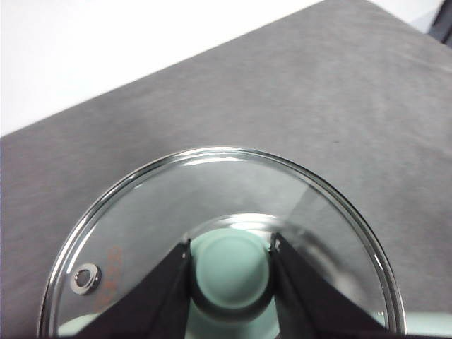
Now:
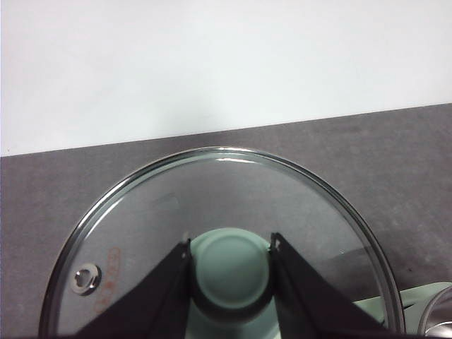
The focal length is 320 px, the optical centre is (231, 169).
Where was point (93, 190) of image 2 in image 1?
out of view
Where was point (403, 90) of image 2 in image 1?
[184, 36]
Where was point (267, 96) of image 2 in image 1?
[13, 86]
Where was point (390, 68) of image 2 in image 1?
[148, 15]
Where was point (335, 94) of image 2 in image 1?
[104, 60]
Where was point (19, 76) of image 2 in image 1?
out of view
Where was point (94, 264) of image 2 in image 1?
moved
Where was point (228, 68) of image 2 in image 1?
out of view
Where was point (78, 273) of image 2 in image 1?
moved
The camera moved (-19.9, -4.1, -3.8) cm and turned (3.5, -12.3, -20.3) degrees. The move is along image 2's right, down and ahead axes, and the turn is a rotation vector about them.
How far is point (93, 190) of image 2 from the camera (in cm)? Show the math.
Same point in image 1: out of view, so can't triangulate
Depth by eye: about 47.3 cm
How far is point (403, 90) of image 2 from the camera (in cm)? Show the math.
Same point in image 1: (184, 36)
Lens distortion: small
Corrected for the turn = (184, 36) rotated by (-3.5, 12.3, 20.3) degrees = (297, 61)
Shift in x = 297 - 403 = -106 px
Pixels from centre = 297 - 231 = 66 px
Depth = (focal length * move right - pixels from centre * move ahead) / shift = (320 * (-19.9) - 66 * (-3.8)) / (-106) = (-6368 - (-250.8)) / (-106) = -6117.2 / (-106) = 57.7 cm
